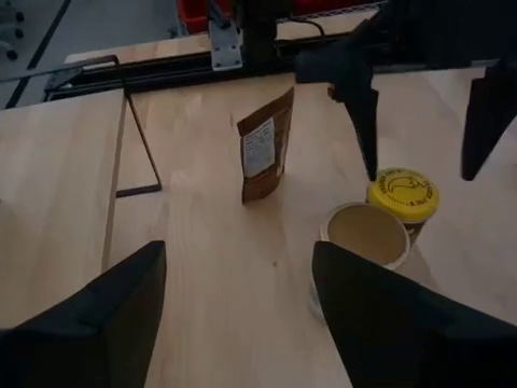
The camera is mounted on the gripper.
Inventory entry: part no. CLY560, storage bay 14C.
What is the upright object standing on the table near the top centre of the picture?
A brown pouch with a pale label
Tell me the distance from the viewpoint to the brown pouch located at (264, 144). (in m)
0.358
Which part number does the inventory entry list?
The inventory entry lists part number CLY560.
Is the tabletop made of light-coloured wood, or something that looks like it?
Yes, the tabletop looks like light-coloured wood.
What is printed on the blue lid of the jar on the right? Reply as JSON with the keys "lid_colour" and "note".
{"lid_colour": "yellow", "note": "The lid is yellow, not blue, and it has a dark animal-like picture with lettering around it."}
